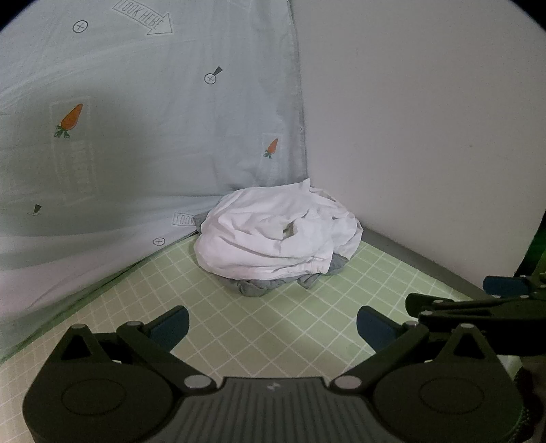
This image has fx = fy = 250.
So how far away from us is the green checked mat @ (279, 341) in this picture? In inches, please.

16.4in.

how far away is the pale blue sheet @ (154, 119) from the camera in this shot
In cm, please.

43.6cm.

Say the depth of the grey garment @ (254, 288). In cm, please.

49.6cm.

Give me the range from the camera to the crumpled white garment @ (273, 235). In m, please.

0.494m.

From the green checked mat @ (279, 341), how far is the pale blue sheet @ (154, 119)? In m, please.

0.499m.

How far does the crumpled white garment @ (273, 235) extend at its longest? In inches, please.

15.3in.

